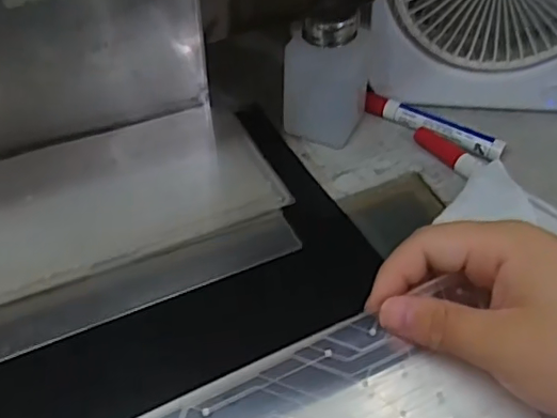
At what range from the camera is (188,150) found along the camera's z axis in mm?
474

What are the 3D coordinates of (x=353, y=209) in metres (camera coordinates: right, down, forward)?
(0.053, 0.000, 0.439)

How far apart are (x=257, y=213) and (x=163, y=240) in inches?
2.58

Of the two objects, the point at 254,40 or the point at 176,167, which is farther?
the point at 254,40

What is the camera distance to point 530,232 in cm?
26.6

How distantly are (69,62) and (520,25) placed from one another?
0.33 meters

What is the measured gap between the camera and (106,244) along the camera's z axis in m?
0.40

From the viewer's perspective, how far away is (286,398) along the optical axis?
280 mm

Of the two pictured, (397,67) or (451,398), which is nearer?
(451,398)

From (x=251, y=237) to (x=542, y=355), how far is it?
8.38 inches

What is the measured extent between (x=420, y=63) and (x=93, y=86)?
0.26 meters

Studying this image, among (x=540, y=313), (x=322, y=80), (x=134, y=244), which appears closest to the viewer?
(x=540, y=313)

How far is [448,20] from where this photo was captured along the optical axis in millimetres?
469

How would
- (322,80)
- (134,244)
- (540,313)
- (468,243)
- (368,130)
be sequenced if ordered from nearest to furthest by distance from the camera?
(540,313)
(468,243)
(134,244)
(322,80)
(368,130)

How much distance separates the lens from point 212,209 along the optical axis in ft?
1.39

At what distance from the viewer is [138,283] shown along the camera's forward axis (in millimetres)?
382

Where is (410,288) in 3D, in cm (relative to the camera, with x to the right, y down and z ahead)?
(6.1, 3.7, 28.9)

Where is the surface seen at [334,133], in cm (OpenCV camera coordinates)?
(4.4, -5.9, 48.4)

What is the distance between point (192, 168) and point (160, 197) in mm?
35

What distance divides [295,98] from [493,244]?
0.24m

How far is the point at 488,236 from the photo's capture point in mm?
269

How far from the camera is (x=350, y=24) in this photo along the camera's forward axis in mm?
432

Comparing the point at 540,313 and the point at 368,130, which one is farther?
the point at 368,130
